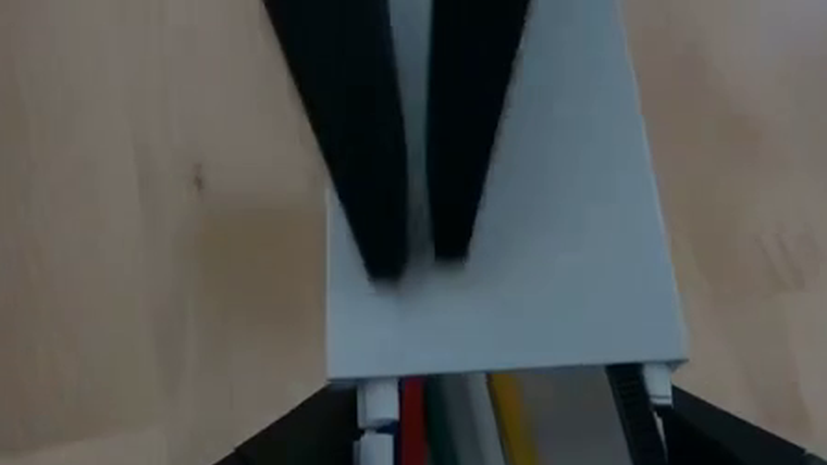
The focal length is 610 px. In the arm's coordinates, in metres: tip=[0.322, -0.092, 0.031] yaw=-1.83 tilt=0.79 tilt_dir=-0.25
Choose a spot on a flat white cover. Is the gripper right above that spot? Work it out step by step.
Flat white cover: at (555, 245)
Spot straight below the gripper: (500, 406)
Error right in the image ≈ 0.007 m
Error up in the image ≈ 0.020 m
Image right, in the arm's axes = (cos(yaw), sin(yaw)) = (cos(-1.83), sin(-1.83)) = (-0.256, -0.967)
Image up, in the arm's axes = (-sin(yaw), cos(yaw)) = (0.967, -0.256)
Move = error right × image right + error up × image up = 0.007 × (-0.256, -0.967) + 0.020 × (0.967, -0.256) = (0.018, -0.012) m
New position = tip + move = (0.322, -0.092) + (0.018, -0.012) = (0.340, -0.104) m
Distance to move = √(0.018² + (-0.012)²) = 0.022 m
Lined up (within 0.02 m)? 0.022 ≥ 0.02, so no
